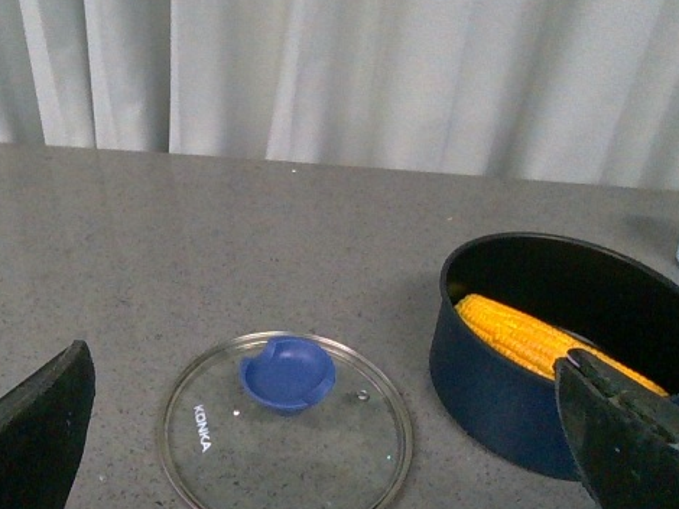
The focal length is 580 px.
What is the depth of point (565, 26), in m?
0.629
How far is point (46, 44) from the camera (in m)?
0.677
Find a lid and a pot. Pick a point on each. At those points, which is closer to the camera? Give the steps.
Lid: pixel (285, 437), depth: about 38.1 cm
Pot: pixel (513, 402), depth: about 34.3 cm
Comparison: 34.3 < 38.1
Answer: pot
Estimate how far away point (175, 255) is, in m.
0.568
